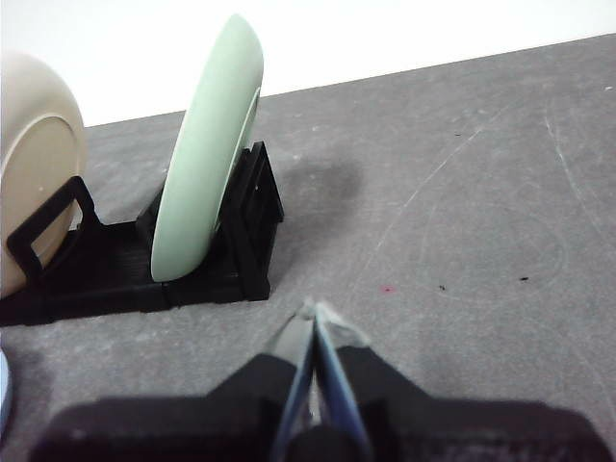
From the viewpoint of this photo, the surface at (x=106, y=322) is 34.0 centimetres away.
Weighing the surface at (x=501, y=118) against the surface at (x=246, y=197) for camera distance, the nearer is the surface at (x=246, y=197).
Looking through the camera, the surface at (x=529, y=199) is about 36.0 centimetres away.
